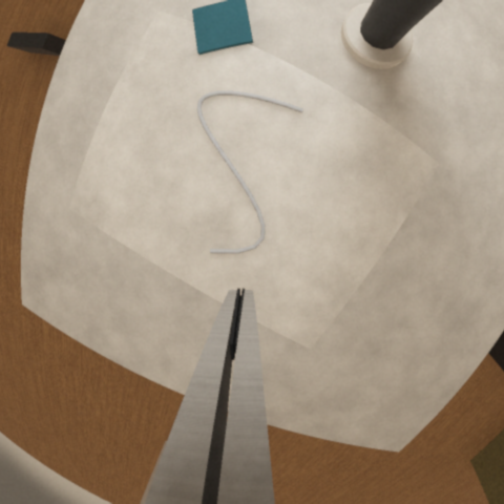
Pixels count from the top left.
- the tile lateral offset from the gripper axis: Left by 0.049m
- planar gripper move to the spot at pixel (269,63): Right by 0.009m, up by 0.114m
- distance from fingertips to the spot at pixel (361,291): 0.311m
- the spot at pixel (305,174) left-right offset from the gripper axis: Right by 0.053m
